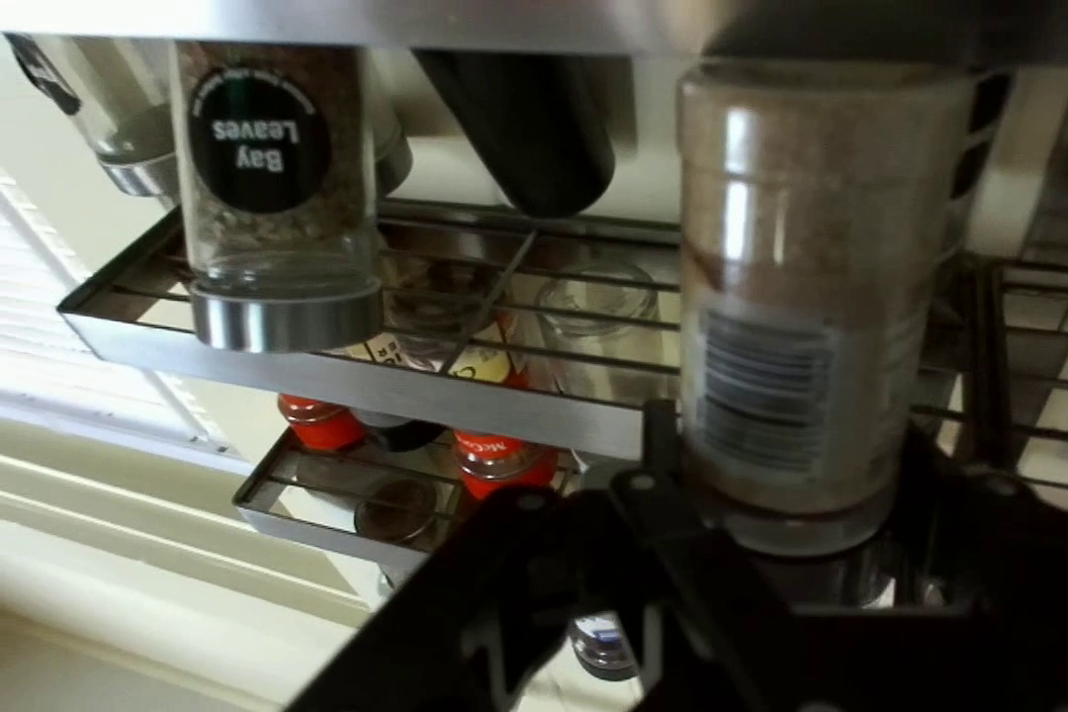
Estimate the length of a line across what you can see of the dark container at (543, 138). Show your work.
Actual size ~ 3.8 cm
Edges: (472, 147), (588, 72)
Apparent size = sqrt((588 - 472)**2 + (147 - 72)**2) = 138 px
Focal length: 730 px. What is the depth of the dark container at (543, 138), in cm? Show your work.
Depth = focal length * actual size / apparent size = 730 * 3.8 / 138 = 20.1 cm
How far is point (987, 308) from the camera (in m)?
0.220
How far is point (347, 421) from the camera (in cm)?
35.0
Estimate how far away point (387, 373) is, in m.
0.223
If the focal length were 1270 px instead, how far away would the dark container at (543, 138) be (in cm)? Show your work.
Depth = focal length * actual size / apparent size = 1270 * 3.8 / 138 = 35.0 cm
